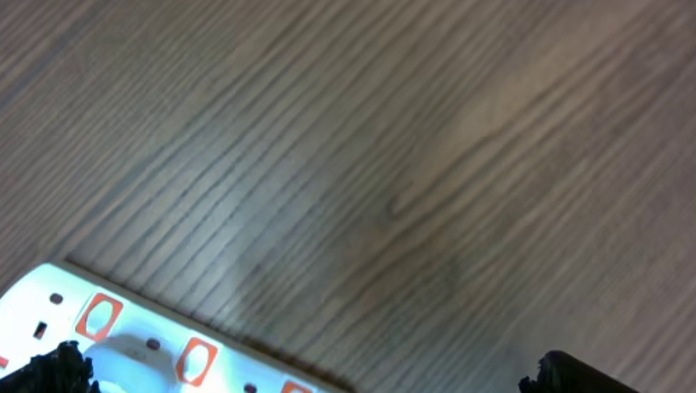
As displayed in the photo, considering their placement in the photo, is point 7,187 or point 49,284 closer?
point 49,284

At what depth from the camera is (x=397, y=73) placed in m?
0.268

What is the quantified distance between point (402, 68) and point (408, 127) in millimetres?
35

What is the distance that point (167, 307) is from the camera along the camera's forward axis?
0.801 feet

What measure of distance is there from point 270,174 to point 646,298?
0.232 m

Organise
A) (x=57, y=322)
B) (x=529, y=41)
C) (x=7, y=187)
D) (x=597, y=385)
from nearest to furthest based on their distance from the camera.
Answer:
(x=597, y=385) < (x=57, y=322) < (x=7, y=187) < (x=529, y=41)

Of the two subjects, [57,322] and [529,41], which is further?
[529,41]

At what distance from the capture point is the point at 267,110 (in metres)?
0.258

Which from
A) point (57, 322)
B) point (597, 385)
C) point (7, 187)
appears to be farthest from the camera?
point (7, 187)

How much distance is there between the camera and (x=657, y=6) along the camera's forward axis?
0.288 metres

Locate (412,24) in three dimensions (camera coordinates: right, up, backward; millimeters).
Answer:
(38, 101, -271)

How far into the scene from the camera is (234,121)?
256mm

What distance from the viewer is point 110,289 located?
0.228 meters

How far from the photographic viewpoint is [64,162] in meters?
0.244

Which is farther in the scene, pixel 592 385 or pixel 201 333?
pixel 201 333

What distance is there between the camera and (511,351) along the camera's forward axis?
262 millimetres

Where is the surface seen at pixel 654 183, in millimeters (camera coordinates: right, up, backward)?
(182, 8, -279)

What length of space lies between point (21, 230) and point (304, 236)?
15.8 cm

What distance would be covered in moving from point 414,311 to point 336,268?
51 mm

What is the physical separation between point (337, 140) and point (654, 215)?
19.4cm

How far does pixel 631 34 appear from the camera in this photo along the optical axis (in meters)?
0.284

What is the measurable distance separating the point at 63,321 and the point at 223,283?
0.081 metres

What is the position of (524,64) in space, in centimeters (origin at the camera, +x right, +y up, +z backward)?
(10.4, 7.8, -27.6)
